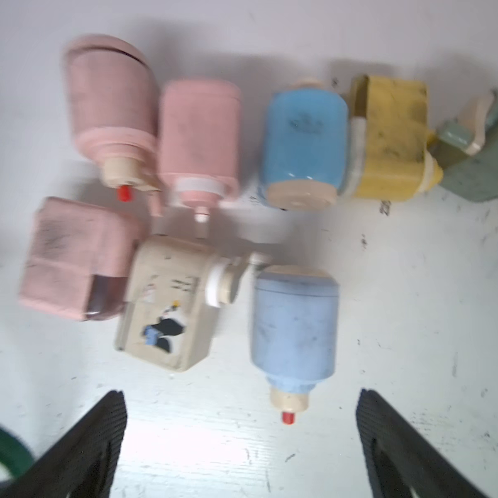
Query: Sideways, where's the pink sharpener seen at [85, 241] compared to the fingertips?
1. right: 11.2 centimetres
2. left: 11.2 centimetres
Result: 2. left: 11.2 centimetres
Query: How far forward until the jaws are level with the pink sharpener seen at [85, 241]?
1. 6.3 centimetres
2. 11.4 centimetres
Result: 2. 11.4 centimetres
